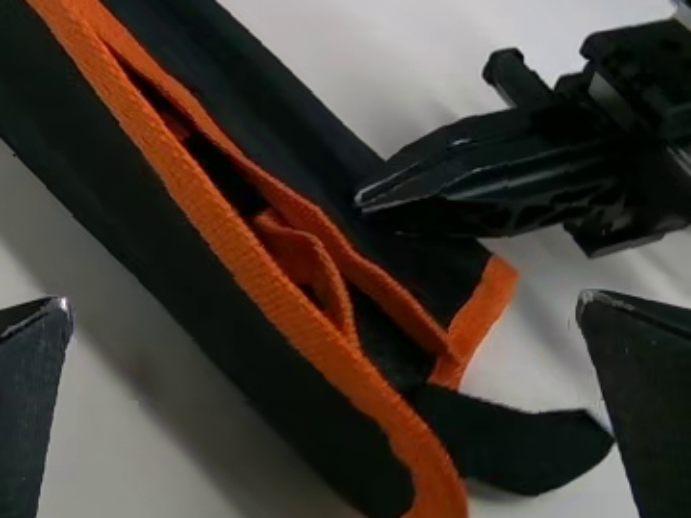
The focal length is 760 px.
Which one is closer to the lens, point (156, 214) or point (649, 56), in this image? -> point (156, 214)
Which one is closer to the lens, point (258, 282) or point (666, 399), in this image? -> point (666, 399)
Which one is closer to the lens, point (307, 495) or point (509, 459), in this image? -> point (307, 495)
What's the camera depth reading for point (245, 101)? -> 20.7 cm
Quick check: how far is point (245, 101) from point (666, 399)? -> 14.9 cm
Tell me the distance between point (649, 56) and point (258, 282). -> 14.4 cm
